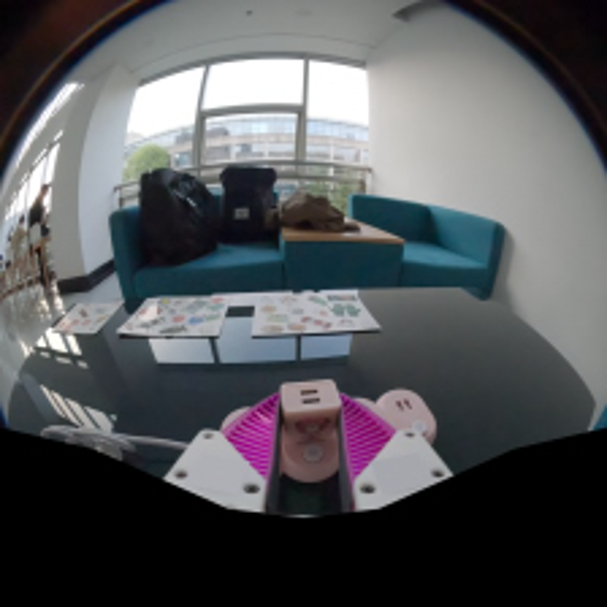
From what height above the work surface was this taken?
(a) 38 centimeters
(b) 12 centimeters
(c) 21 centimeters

(c)

